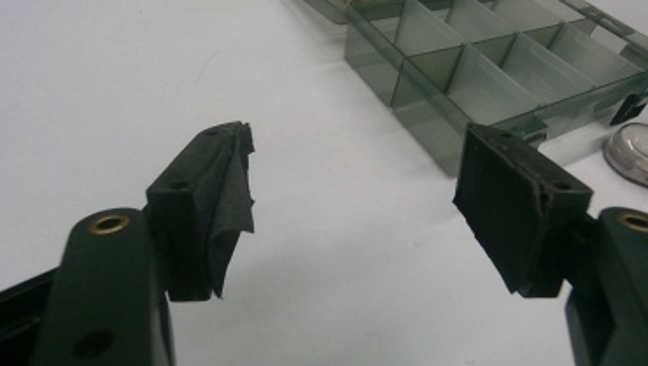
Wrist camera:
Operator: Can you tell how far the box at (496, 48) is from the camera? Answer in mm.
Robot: 246 mm.
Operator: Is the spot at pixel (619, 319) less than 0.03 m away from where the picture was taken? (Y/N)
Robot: N.
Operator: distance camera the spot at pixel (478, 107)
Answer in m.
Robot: 0.236 m.
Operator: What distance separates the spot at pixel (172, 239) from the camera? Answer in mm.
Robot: 77 mm.
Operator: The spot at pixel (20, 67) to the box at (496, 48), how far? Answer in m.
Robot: 0.298 m.
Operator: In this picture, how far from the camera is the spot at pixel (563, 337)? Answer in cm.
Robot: 16.3 cm.
